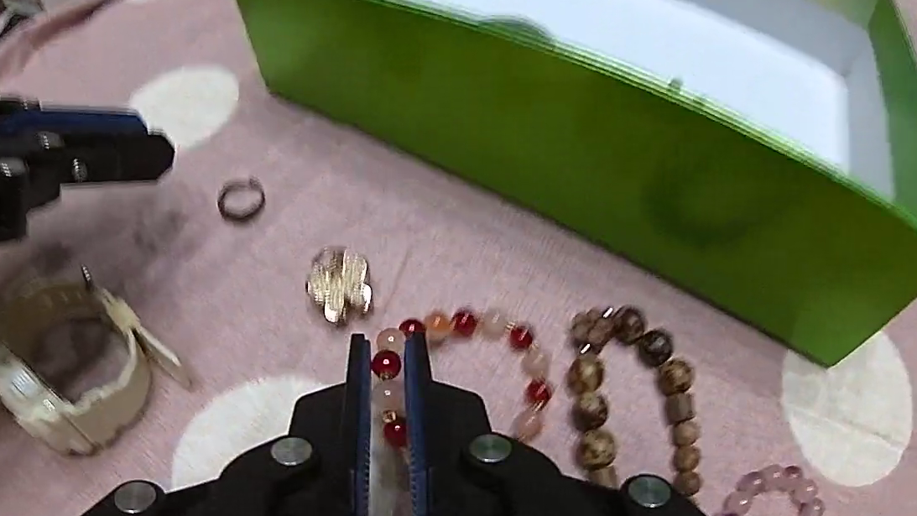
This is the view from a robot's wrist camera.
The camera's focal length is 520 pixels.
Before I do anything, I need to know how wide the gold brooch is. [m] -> 0.021 metres
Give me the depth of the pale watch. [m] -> 0.121 metres
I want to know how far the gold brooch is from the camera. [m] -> 0.162 metres
